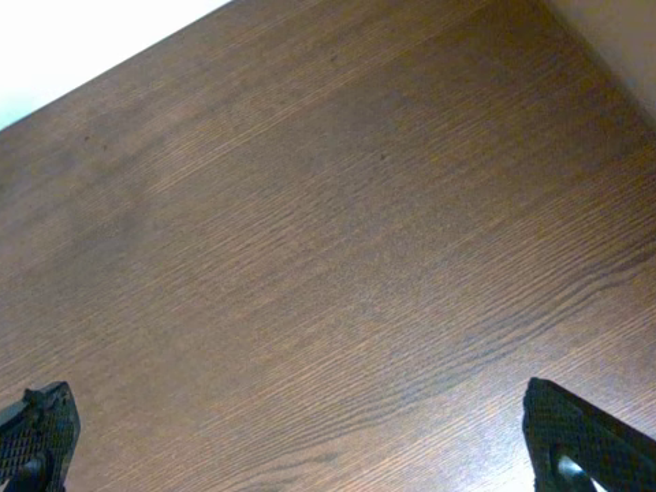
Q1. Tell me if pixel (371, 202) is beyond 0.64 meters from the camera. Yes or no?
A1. No.

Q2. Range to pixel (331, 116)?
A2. The range from the camera to pixel (331, 116) is 0.415 meters.

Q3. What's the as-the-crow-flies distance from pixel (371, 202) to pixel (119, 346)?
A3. Between pixel (371, 202) and pixel (119, 346), the distance is 0.254 meters.

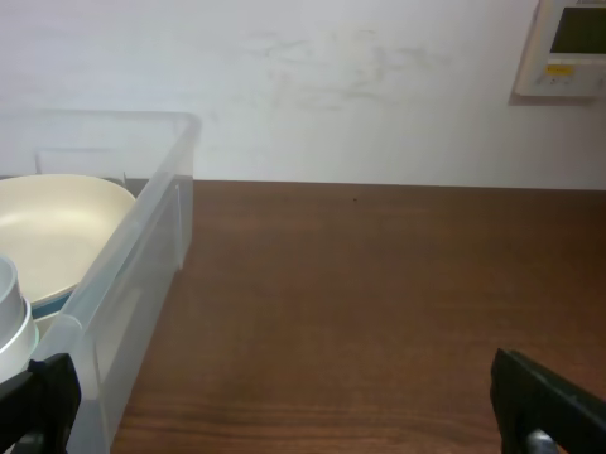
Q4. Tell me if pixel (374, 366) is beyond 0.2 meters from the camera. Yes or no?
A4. Yes.

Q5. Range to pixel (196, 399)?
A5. The range from the camera to pixel (196, 399) is 0.282 meters.

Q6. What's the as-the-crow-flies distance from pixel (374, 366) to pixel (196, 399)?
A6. Between pixel (374, 366) and pixel (196, 399), the distance is 0.136 meters.

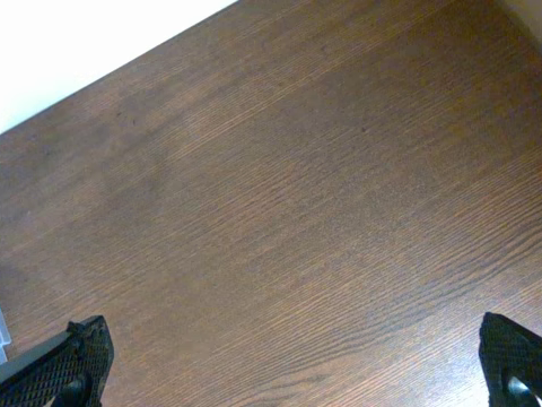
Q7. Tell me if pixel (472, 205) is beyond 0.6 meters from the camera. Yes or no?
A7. No.

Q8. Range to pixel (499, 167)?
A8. The range from the camera to pixel (499, 167) is 0.365 meters.

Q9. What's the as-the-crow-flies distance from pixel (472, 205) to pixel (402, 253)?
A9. Between pixel (472, 205) and pixel (402, 253), the distance is 0.087 meters.

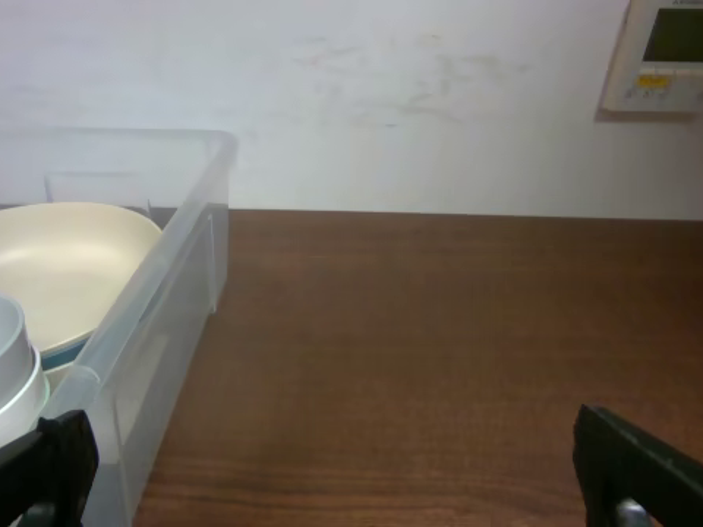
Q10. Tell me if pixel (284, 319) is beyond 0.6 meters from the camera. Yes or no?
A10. No.

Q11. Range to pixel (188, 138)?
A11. The range from the camera to pixel (188, 138) is 0.422 meters.

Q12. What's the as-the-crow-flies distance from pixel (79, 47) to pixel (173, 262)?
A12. Between pixel (79, 47) and pixel (173, 262), the distance is 0.428 meters.

